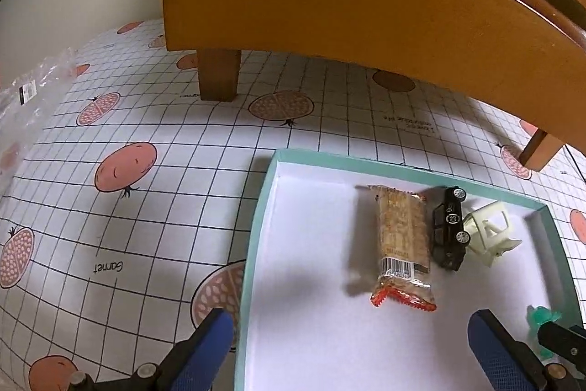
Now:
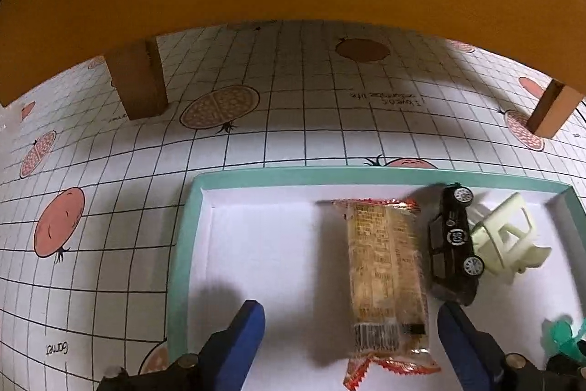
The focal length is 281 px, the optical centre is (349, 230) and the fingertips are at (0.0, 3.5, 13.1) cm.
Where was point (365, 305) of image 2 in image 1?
[390, 247]
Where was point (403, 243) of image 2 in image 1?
[417, 217]
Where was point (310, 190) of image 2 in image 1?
[354, 175]
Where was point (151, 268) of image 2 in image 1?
[224, 211]
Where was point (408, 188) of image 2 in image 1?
[421, 186]
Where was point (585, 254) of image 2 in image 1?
[554, 259]
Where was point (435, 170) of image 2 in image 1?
[442, 176]
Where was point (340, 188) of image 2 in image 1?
[374, 177]
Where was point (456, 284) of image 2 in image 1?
[450, 248]
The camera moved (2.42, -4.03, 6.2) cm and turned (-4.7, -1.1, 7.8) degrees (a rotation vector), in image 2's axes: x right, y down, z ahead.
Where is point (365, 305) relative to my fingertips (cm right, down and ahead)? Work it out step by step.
Same point in image 1: (390, 247)
Lens distortion: small
Corrected for the turn = (390, 247) rotated by (4.7, 1.1, -7.8) degrees = (396, 218)
Shift in y = 218 - 305 = -87 px
Pixels from centre = 218 - 230 = -12 px
Depth = (focal length × move down - pixels from centre × move ahead) / shift = (281 × (-4.03) - (-12) × 6.2) / (-87) = (-1132.43 - (-74.4)) / (-87) = -1058.03 / (-87) = 12.2 cm
Right of the camera = (x - centre x) × depth / focal length = (365 - 349) × 12.2 / 281 = 0.7 cm
Down from the camera = (y - centre y) × depth / focal length = (305 - 230) × 12.2 / 281 = 3.3 cm
From the fingertips = (right, down, depth) - fingertips = (0.7, 3.3, 12.2) - (0.0, 3.5, 13.1) = (0.7, -0.2, -0.9) cm
Would the fingertips close on that exact spot? yes
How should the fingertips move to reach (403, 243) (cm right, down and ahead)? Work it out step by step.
Same point in image 1: (417, 217)
Lens distortion: small
Corrected for the turn = (417, 217) rotated by (4.7, 1.1, -7.8) degrees = (419, 184)
Shift in y = 184 - 243 = -59 px
Pixels from centre = 184 - 230 = -46 px
Depth = (focal length × move down - pixels from centre × move ahead) / shift = (281 × (-4.03) - (-46) × 6.2) / (-59) = (-1132.43 - (-285.2)) / (-59) = -847.23 / (-59) = 14.4 cm
Right of the camera = (x - centre x) × depth / focal length = (403 - 349) × 14.4 / 281 = 2.8 cm
Down from the camera = (y - centre y) × depth / focal length = (243 - 230) × 14.4 / 281 = 0.7 cm
From the fingertips = (right, down, depth) - fingertips = (2.8, 0.7, 14.4) - (0.0, 3.5, 13.1) = (2.8, -2.8, 1.3) cm
Would the fingertips close on that exact spot? no
